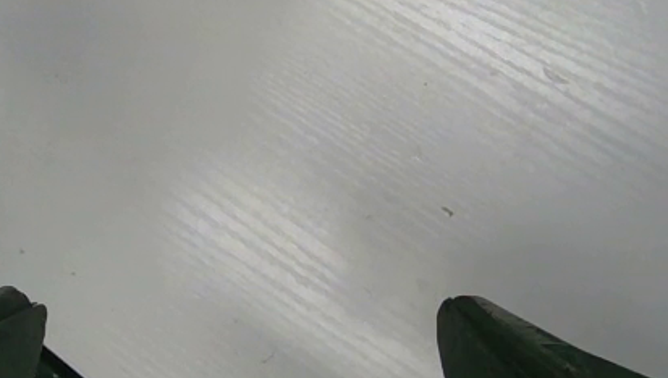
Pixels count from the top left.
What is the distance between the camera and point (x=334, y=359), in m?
0.263 metres
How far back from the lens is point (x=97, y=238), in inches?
11.4 inches
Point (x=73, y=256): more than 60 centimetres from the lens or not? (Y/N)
N
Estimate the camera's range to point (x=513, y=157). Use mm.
247 millimetres
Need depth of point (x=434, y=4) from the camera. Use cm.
25.4 centimetres
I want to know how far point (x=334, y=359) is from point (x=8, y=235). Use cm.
15.8 centimetres
